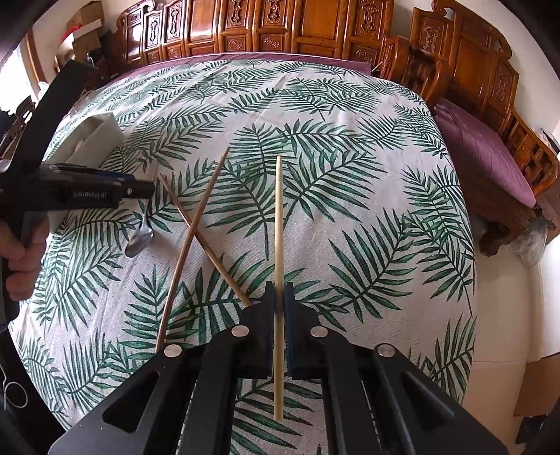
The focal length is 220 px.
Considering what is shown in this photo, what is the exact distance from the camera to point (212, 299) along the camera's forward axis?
5.86 inches

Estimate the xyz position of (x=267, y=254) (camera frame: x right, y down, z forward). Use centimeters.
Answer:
(-0.9, 1.4, 16.6)

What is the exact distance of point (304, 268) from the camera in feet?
0.527

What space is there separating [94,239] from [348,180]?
280 millimetres

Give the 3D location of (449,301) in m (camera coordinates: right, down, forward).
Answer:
(0.153, 0.059, 0.141)

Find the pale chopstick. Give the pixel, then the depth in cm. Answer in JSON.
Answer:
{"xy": [278, 224], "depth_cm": 14.9}

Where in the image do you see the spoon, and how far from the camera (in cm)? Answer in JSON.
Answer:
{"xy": [139, 241], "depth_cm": 17.1}

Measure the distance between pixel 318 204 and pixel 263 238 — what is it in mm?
58

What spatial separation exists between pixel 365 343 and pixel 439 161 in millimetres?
269

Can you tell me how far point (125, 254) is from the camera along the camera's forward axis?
0.540ft

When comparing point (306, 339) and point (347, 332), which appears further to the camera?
point (347, 332)

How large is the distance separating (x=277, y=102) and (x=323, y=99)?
7.6 centimetres

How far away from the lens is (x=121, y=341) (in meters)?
0.127

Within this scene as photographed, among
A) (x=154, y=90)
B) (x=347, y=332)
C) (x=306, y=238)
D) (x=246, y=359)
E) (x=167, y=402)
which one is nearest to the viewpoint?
(x=167, y=402)

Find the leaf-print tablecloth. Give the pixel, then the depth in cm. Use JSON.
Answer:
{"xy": [350, 217], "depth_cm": 18.3}

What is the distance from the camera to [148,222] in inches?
7.14

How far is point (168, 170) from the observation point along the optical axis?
21.4 cm

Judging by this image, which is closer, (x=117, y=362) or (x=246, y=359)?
(x=246, y=359)

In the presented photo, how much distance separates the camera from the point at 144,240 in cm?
17.2

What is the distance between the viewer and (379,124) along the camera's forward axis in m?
0.263
